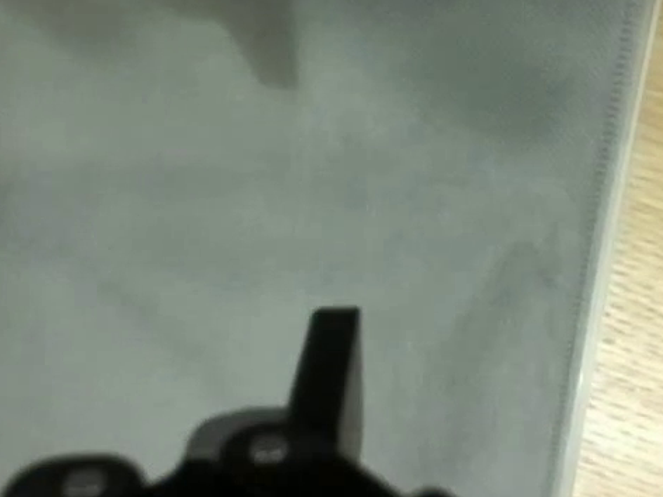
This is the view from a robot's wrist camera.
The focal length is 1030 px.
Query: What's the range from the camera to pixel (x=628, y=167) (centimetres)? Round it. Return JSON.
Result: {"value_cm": 24}
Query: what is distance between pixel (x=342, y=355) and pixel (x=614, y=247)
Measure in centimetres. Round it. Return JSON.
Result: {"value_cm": 13}
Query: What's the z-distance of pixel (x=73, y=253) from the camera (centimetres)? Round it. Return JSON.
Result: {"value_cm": 25}
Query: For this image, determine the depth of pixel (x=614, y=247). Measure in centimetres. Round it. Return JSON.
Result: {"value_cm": 25}
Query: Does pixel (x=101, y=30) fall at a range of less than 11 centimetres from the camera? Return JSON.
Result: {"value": false}
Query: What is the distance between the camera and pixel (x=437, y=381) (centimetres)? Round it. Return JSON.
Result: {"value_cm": 26}
